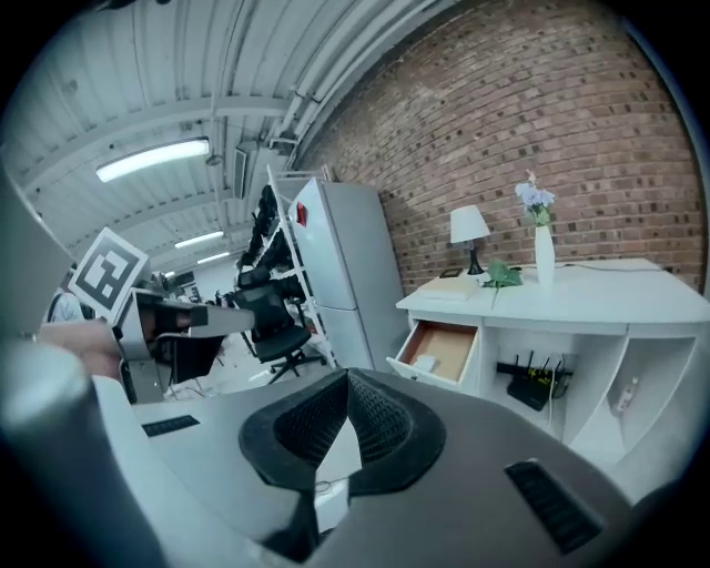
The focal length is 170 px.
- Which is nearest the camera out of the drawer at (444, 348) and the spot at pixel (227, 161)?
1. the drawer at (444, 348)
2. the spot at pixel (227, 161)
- 1.
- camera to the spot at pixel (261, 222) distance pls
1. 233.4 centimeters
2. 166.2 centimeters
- 2.
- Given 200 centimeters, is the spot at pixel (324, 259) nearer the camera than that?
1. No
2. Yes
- 2.
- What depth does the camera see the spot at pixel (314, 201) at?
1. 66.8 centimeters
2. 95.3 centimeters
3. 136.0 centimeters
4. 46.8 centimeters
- 2.
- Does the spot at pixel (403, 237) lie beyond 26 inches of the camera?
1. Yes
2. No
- 1.
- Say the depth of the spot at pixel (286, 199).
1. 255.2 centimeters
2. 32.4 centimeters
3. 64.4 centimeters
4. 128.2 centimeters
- 4.
